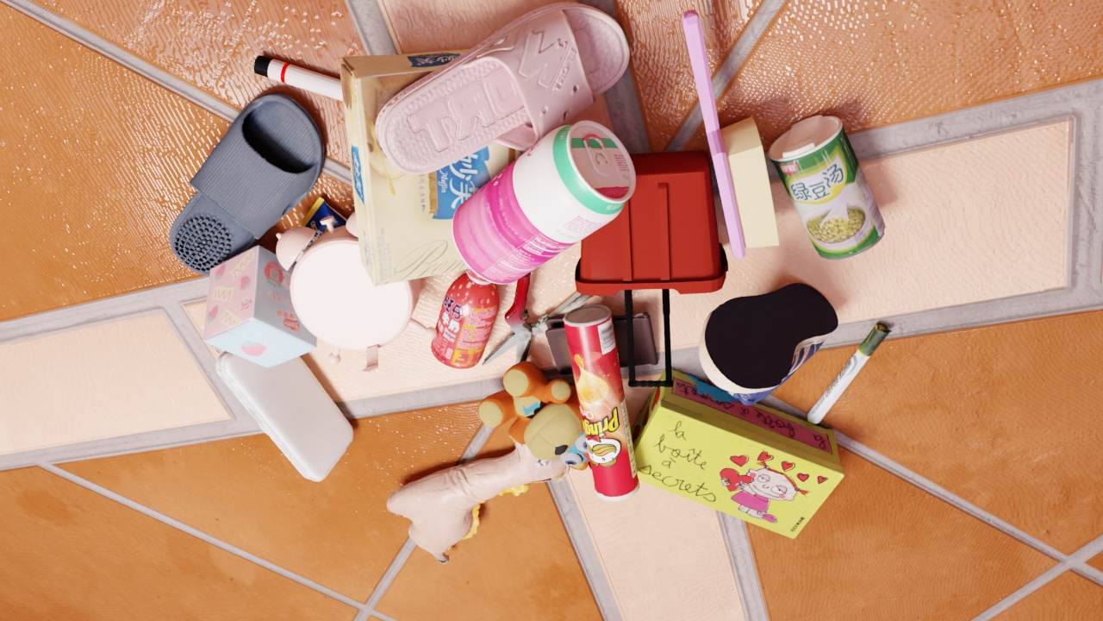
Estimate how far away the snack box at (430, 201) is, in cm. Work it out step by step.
Opposite edges: (427, 52), (426, 277)
Physical size ≈ 21.2 cm
Size in the image = √((427 - 426)² + (277 - 52)²) = 225 px
Focal length ≈ 790 px
Distance = focal length × physical size / size in the image = 790 × 21.2 / 225 = 74.4 cm
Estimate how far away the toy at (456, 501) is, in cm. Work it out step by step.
Opposite edges: (426, 551), (557, 457)
Physical size ≈ 21.4 cm
Size in the image = √((557 - 426)² + (551 - 457)²) = 161 px
Distance = focal length × physical size / size in the image = 790 × 21.4 / 161 = 105.0 cm
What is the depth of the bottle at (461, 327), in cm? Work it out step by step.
Opposite edges: (478, 283), (450, 367)
Physical size ≈ 9.8 cm
Size in the image = √((478 - 450)² + (367 - 283)²) = 89 px
Distance = focal length × physical size / size in the image = 790 × 9.8 / 89 = 87.0 cm
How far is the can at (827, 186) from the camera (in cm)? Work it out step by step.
Opposite edges: (797, 121), (855, 254)
Physical size ≈ 13.4 cm
Size in the image = √((855 - 797)² + (254 - 121)²) = 145 px
Distance = focal length × physical size / size in the image = 790 × 13.4 / 145 = 73.0 cm
